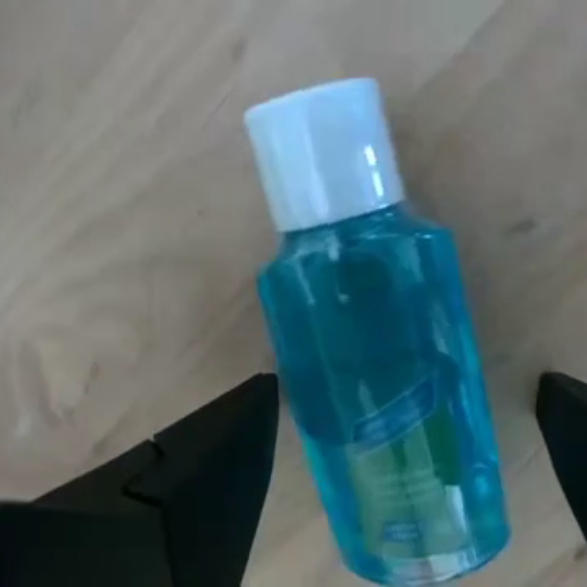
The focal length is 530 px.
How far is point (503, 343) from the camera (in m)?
0.098
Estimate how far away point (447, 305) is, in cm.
8.2
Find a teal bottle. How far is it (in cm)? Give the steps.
Pixel: (379, 375)
Edge pixels: (275, 356), (468, 314)
Size in pixels = √((468 − 275)² + (356 − 314)²) = 198 px
Actual size ≈ 3.2 cm
Depth = focal length × actual size ÷ size in pixels = 530 × 3.2 ÷ 198 = 8.6 cm
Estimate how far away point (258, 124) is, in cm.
7.9
